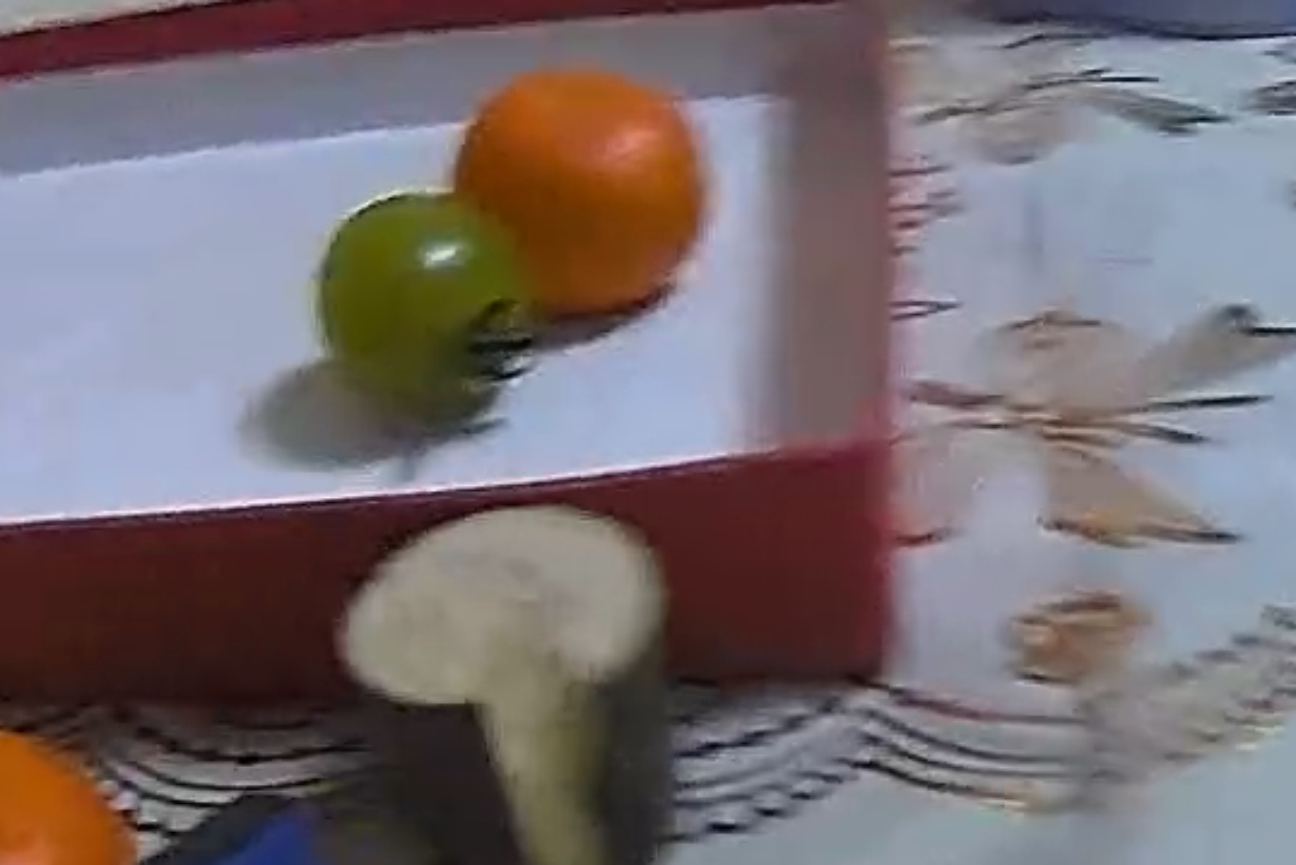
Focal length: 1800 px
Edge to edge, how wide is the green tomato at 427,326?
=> 0.036 m
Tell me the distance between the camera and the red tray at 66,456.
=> 0.286 m
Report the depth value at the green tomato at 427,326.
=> 0.267 m
